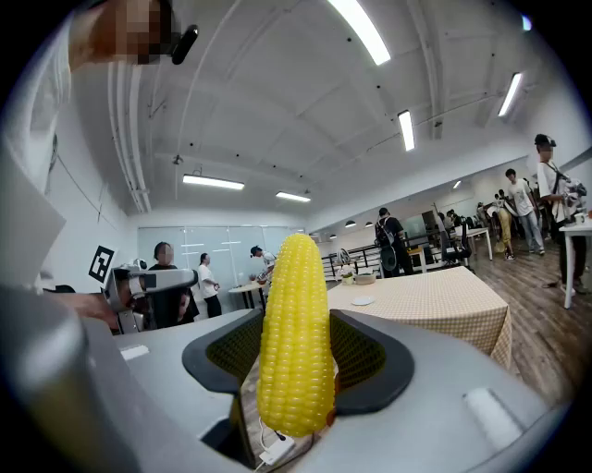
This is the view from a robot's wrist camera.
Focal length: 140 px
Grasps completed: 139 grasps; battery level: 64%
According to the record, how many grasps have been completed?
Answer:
139 grasps
Are the camera and the plate located at (362, 300) more than 4ft apart? True or false?
Answer:
false
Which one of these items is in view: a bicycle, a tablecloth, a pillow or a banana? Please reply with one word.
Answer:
Tablecloth
Which has more distance from the camera: pixel (414, 315) or pixel (340, 149)? Reply in plain English.
Answer:
pixel (340, 149)
Give me the range from the camera to pixel (227, 206). Reply in plain English.
Answer:
Pixel (227, 206) sits about 11.9ft away.
Is pixel (208, 229) less than 20ft from the camera? True or false?
Answer:
true
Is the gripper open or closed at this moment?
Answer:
The gripper is closed around an object.
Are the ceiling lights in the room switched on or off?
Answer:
The ceiling lights are switched on.
